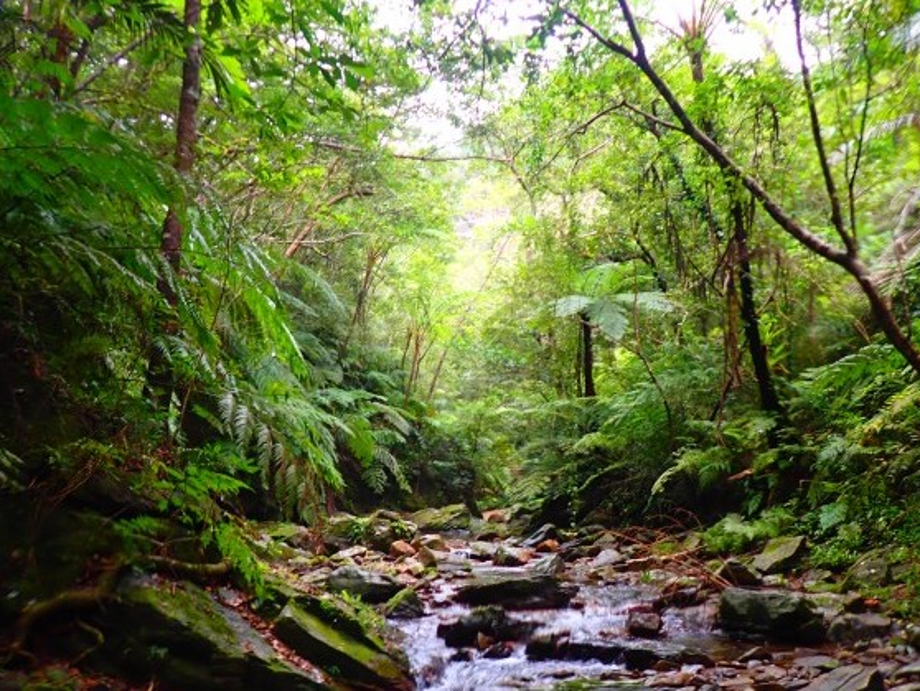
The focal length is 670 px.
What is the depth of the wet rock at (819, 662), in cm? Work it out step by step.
Opposite edges: (794, 660), (840, 664)
Actual size ≈ 25.3 cm
Size in pixels = √((840 − 794)² + (664 − 660)²) = 46 px
Distance = focal length × actual size ÷ size in pixels = 670 × 25.3 ÷ 46 = 368.5 cm
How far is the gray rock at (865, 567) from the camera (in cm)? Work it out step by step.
Opposite edges: (845, 573), (889, 573)
Actual size ≈ 31.6 cm
Size in pixels = 889 − 845 = 44 px
Distance = focal length × actual size ÷ size in pixels = 670 × 31.6 ÷ 44 = 481.2 cm
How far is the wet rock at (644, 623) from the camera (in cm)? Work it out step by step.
Opposite edges: (625, 623), (663, 626)
Actual size ≈ 27.0 cm
Size in pixels = √((663 − 625)² + (626 − 623)²) = 38 px
Distance = focal length × actual size ÷ size in pixels = 670 × 27.0 ÷ 38 = 476.1 cm
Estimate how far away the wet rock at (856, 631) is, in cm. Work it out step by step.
Opposite edges: (827, 629), (894, 629)
Actual size ≈ 38.7 cm
Size in pixels = 894 − 827 = 67 px
Distance = focal length × actual size ÷ size in pixels = 670 × 38.7 ÷ 67 = 387.0 cm
